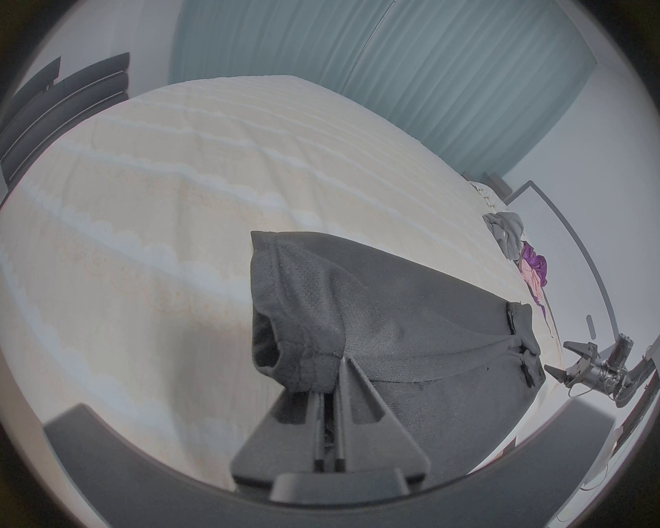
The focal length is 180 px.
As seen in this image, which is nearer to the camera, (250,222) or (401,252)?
(250,222)

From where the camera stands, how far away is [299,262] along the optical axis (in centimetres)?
11.6

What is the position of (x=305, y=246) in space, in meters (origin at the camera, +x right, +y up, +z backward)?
(-0.018, 0.013, -0.129)

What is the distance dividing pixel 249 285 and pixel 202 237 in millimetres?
46

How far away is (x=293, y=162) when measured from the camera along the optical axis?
18.1cm

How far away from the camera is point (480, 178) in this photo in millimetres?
1369

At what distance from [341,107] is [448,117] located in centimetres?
121.2

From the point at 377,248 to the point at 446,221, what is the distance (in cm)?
23.4

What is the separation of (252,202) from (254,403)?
0.437ft

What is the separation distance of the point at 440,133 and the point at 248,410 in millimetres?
1846

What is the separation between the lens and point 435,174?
20.20 inches

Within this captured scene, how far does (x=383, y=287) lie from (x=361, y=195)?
0.390ft

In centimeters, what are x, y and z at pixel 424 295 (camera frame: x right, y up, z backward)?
(9.6, -3.1, -16.5)

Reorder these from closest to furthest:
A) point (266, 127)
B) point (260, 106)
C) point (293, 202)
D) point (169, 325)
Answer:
point (169, 325)
point (293, 202)
point (266, 127)
point (260, 106)

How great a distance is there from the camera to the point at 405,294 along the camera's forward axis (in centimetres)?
15.5

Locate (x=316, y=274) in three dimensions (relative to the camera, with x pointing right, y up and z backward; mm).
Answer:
(-9, -7, -117)

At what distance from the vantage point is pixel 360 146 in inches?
12.01

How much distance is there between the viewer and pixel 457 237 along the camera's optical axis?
29.2 centimetres

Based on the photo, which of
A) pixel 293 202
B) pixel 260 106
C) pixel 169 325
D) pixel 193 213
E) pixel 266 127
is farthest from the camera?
pixel 260 106

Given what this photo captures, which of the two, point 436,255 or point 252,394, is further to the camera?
point 436,255

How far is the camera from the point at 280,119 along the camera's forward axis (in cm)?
24.2

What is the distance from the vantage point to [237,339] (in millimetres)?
80
